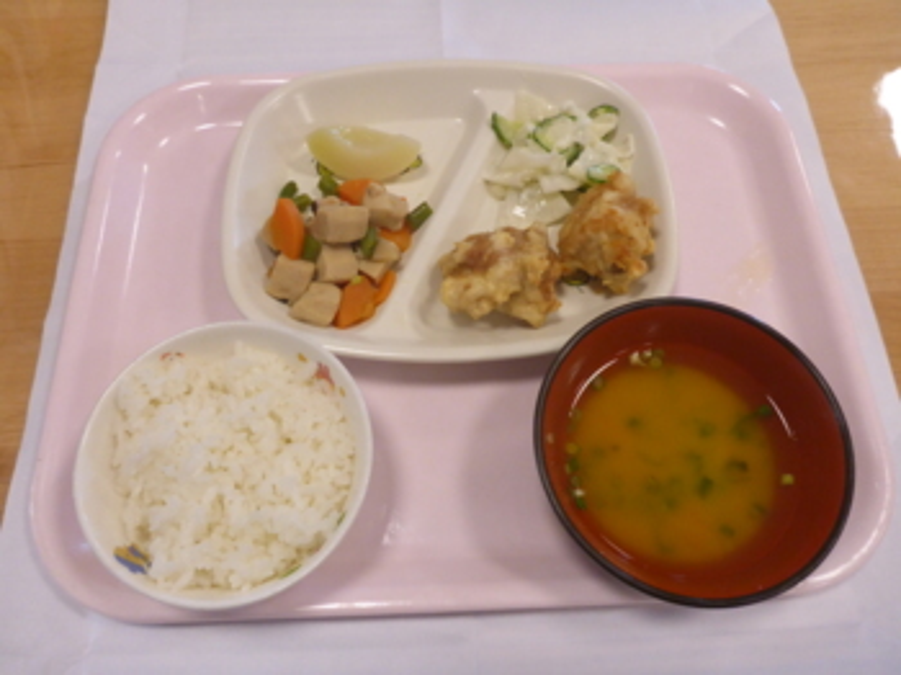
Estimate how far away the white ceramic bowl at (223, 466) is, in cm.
30.8
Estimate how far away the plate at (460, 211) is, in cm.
38.5
